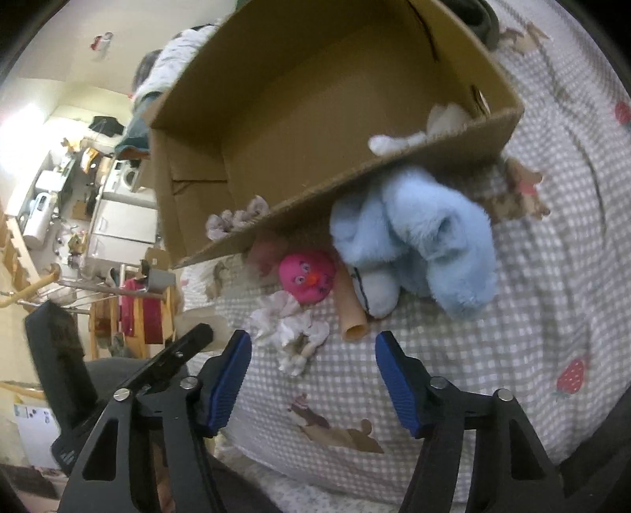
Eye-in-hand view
In this gripper camera view, is the pink toy narrow enough to fit between fingers that open to 0.02 metres? Write 1 for yes and 0 for no.

0

Relative to the blue plush, is the white scrunchie farther from or closer to the camera?

farther

In the image, going from the blue plush to the white scrunchie, is the direction up or down?

down

I need the pink toy at the blue plush. Do I move it left or right in the picture?

right

